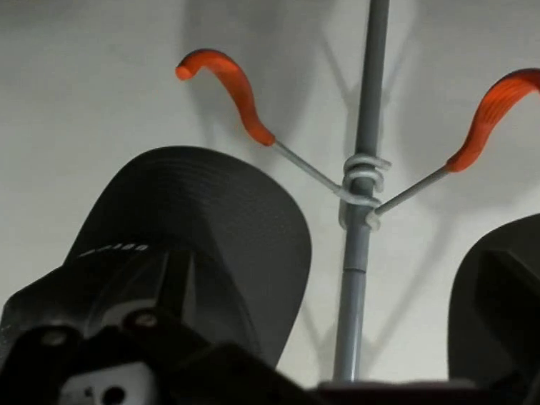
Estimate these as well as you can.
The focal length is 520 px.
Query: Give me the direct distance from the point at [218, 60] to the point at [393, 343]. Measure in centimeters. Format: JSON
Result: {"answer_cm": 47.2}
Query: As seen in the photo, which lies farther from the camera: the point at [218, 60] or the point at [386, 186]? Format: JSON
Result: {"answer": "point at [386, 186]"}
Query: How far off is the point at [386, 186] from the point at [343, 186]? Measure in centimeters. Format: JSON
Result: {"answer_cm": 18.7}
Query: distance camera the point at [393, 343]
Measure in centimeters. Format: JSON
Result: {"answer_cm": 72.6}
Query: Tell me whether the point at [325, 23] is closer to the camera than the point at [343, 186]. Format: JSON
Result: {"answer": false}
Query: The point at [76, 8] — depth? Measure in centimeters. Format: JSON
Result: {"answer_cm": 108.6}
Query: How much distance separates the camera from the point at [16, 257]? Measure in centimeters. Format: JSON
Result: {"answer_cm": 85.4}
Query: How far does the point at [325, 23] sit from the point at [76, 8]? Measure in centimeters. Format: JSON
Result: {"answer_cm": 51.8}
